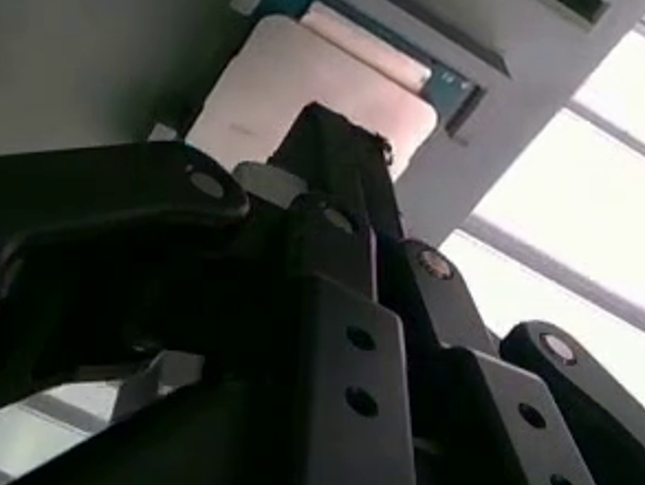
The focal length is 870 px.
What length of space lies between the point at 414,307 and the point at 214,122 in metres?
0.081

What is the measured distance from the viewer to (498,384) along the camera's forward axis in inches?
3.87

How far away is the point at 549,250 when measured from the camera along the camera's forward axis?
22.4cm

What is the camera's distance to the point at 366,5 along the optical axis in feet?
0.559

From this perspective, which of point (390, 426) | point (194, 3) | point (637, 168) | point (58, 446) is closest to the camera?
point (390, 426)

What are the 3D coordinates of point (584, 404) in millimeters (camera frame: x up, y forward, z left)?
(-20, 110, -32)

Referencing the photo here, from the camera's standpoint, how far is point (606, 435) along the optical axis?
4.24 inches

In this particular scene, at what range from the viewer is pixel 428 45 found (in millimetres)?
175

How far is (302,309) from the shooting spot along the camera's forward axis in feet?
0.309

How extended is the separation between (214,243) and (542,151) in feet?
0.394

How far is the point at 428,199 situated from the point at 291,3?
60 mm

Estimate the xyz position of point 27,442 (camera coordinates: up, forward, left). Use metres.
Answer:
(-0.061, 0.266, 0.091)

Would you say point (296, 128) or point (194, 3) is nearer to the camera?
point (296, 128)

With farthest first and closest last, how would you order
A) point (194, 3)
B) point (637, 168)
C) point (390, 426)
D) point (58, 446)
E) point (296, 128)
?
1. point (58, 446)
2. point (637, 168)
3. point (194, 3)
4. point (296, 128)
5. point (390, 426)

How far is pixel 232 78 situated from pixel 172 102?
0.078ft

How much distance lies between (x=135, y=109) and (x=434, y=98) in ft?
0.220

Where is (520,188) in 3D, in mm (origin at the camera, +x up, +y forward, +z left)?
(13, 213, -47)

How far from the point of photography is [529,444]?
0.297 feet

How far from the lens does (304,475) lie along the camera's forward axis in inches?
2.78

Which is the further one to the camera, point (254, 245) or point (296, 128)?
point (296, 128)

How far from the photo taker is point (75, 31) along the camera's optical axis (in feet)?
0.605

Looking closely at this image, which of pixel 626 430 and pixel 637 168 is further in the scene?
pixel 637 168

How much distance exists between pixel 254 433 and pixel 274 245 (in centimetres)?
3.7
